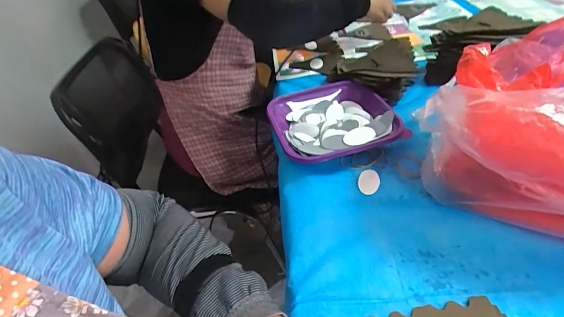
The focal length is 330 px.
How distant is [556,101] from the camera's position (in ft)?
0.993

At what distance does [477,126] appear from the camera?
32.4cm

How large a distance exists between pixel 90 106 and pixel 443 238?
48.32 inches

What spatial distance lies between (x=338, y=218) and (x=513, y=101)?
0.223 metres

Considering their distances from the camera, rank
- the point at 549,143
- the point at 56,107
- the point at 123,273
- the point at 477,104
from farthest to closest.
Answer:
1. the point at 56,107
2. the point at 123,273
3. the point at 477,104
4. the point at 549,143

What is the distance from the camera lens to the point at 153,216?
37.8 cm

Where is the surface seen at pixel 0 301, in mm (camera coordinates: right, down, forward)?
(-158, 80, 183)

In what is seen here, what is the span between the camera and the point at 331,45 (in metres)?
0.843

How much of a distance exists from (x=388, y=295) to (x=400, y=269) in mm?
35

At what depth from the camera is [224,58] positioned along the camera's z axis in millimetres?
779

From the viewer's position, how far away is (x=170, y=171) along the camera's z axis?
43.76 inches

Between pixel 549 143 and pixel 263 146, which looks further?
pixel 263 146

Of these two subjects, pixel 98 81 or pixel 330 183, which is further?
pixel 98 81

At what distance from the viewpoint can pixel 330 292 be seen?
34.7 cm

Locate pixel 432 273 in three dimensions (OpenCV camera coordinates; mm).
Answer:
(163, 125, 352)

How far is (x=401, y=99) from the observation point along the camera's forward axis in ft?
2.023

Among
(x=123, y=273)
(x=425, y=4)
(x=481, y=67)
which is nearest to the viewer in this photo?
(x=123, y=273)

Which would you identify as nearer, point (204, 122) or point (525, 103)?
point (525, 103)

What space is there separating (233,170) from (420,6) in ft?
2.695

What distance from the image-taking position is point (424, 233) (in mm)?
389

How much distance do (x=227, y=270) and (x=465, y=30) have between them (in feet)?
1.928

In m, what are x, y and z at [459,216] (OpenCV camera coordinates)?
(0.217, 0.071, 0.400)

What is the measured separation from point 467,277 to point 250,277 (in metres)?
0.229
